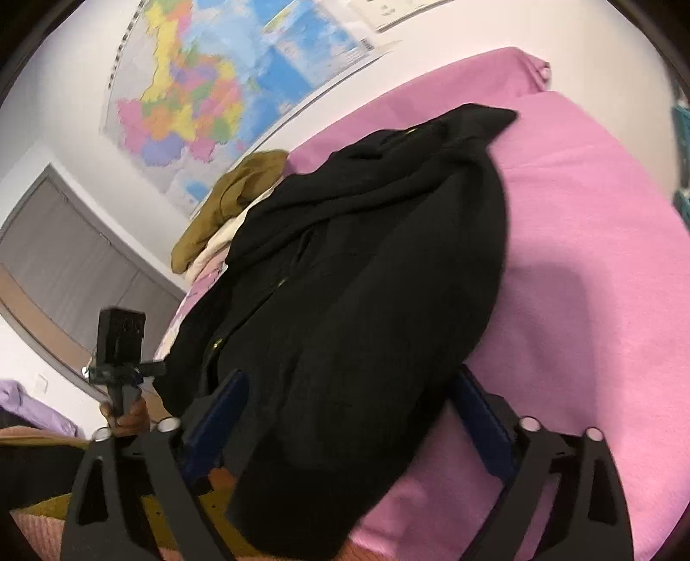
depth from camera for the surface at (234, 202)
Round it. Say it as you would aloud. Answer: Forty-nine centimetres
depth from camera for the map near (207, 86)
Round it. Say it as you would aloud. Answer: Forty-two centimetres
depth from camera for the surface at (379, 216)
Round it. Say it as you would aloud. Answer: Twenty-two centimetres
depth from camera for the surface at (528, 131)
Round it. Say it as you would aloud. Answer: Seventeen centimetres
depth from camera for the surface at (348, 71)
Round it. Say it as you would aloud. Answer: Thirty-seven centimetres
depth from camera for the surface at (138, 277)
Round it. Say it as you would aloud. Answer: One hundred twenty-nine centimetres
